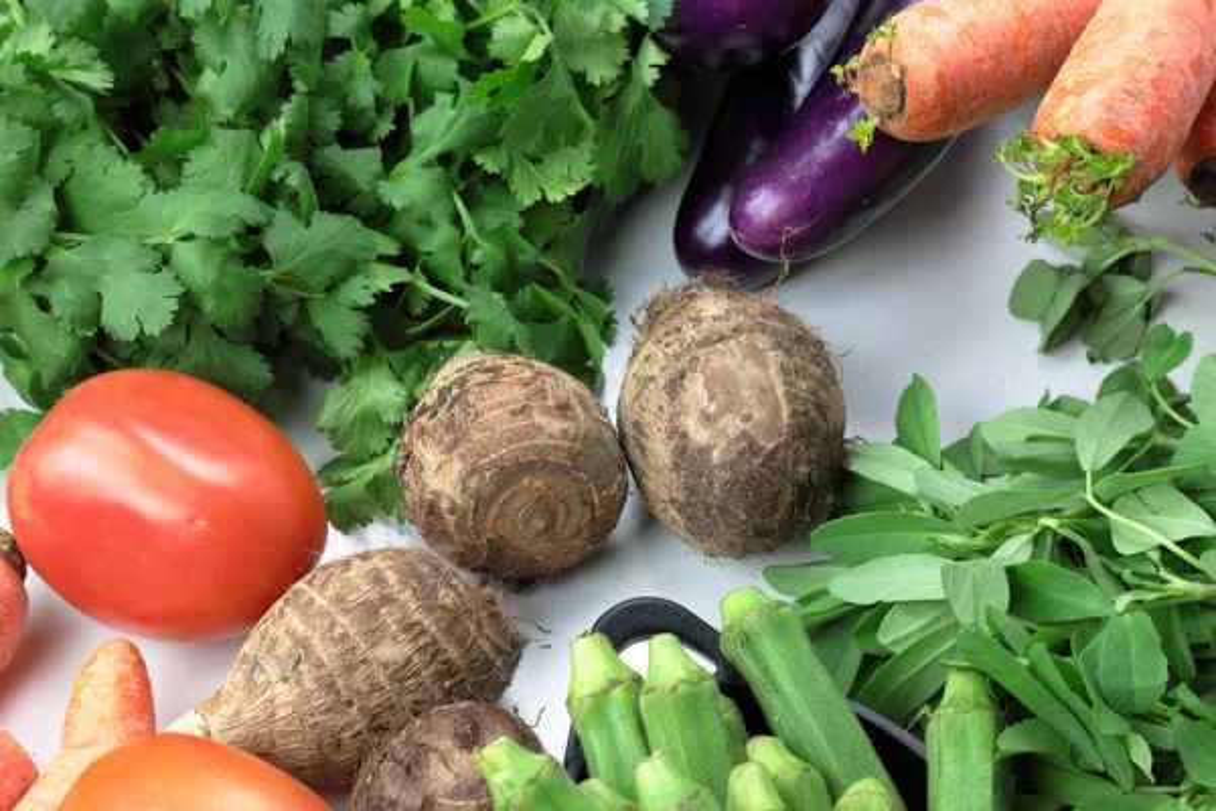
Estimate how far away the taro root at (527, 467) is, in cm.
38.3
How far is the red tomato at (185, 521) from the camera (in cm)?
38.5
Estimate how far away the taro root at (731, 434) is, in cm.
38.3
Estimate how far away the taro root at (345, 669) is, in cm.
36.7
